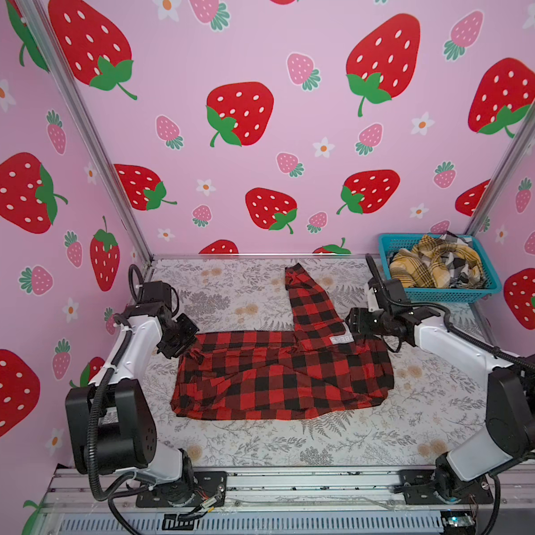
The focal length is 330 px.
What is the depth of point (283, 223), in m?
1.161
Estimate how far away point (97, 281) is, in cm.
95.3
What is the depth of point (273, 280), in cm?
116.3
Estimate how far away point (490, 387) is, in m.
0.471
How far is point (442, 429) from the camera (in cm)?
84.0
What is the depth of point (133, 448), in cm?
44.5
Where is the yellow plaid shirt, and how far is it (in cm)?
(432, 263), 107.7 cm
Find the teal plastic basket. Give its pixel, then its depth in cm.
(443, 267), 106.9 cm
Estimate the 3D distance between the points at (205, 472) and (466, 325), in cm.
88.1
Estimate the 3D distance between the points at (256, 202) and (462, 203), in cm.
69.6
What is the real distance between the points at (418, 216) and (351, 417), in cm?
71.8
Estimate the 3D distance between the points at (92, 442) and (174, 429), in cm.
50.5
